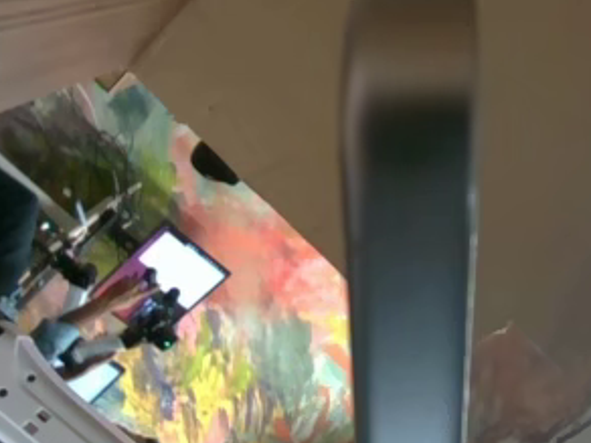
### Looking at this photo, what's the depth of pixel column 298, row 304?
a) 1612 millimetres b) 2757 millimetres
b

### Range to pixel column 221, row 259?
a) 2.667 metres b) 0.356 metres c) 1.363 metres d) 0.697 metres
a

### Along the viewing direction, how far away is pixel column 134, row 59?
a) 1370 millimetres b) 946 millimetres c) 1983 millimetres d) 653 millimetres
b

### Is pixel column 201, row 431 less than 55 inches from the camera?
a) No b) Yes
a

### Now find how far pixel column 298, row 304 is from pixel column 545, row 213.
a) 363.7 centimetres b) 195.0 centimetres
b

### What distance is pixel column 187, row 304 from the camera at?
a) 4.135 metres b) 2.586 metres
b

